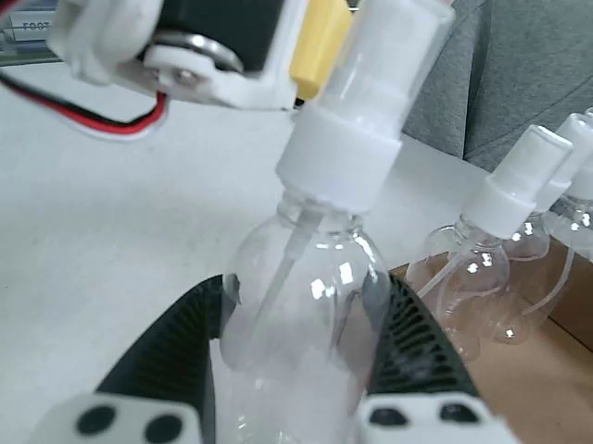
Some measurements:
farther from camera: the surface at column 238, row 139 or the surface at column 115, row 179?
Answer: The surface at column 238, row 139
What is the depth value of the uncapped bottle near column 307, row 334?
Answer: Not visible
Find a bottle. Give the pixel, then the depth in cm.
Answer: column 306, row 315, 10.7 cm
